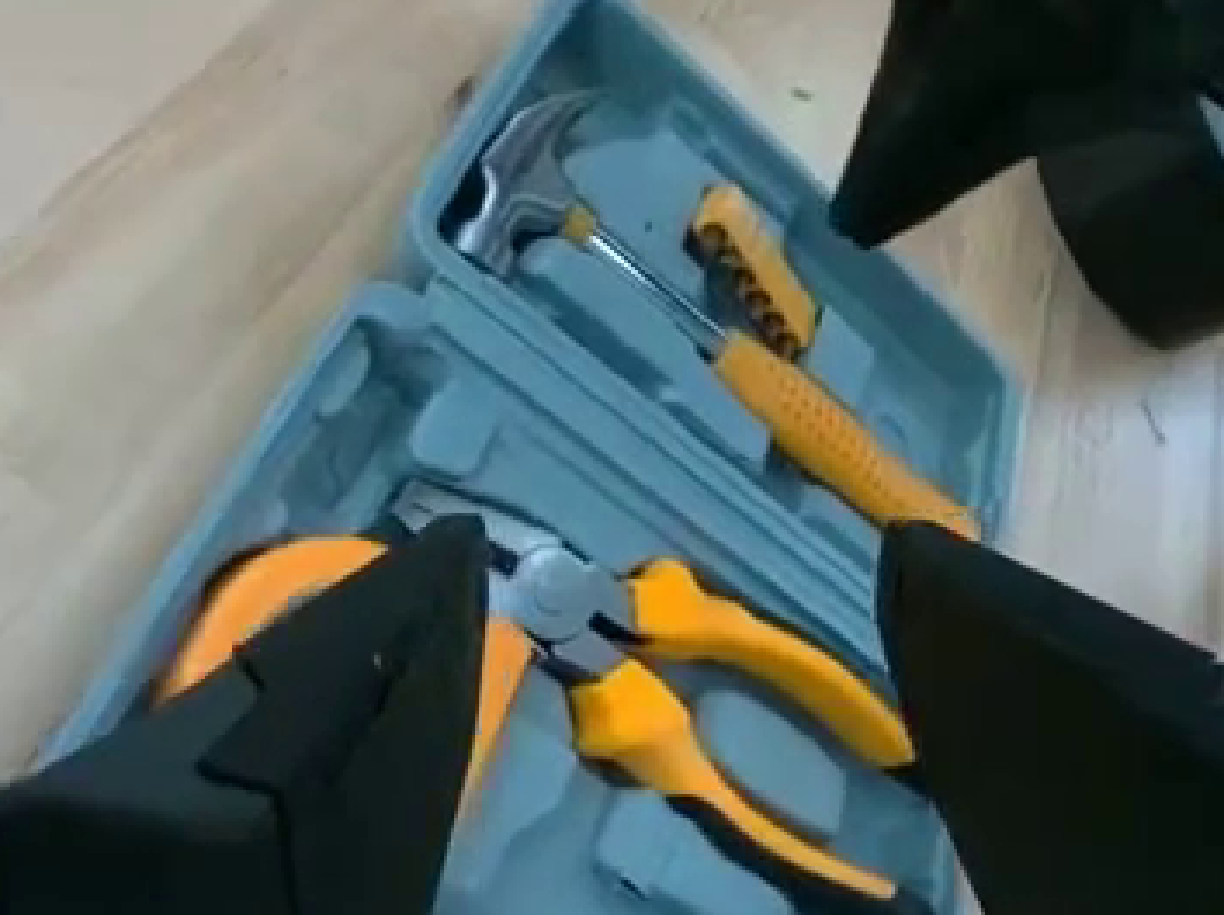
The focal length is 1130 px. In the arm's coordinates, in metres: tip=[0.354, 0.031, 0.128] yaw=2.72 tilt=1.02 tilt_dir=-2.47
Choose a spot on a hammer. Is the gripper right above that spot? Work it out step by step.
Hammer: at (511, 206)
Where the gripper would land: (215, 764)
Error right in the picture ≈ 0.039 m
Error up in the picture ≈ 0.128 m
Picture right, in the arm's axes = (cos(yaw), sin(yaw)) = (cos(2.72), sin(2.72)) = (-0.912, 0.409)
Picture up, in the arm's axes = (-sin(yaw), cos(yaw)) = (-0.409, -0.912)
Move = error right · picture right + error up · picture up = 0.039 · (-0.912, 0.409) + 0.128 · (-0.409, -0.912) = (-0.088, -0.101) m
Target = tip + move = (0.354, 0.031) + (-0.088, -0.101) = (0.266, -0.070) m
Length of the move = √((-0.088)² + (-0.101)²) = 0.134 m
Lined up (within 0.02 m)? 0.134 ≥ 0.02, so no
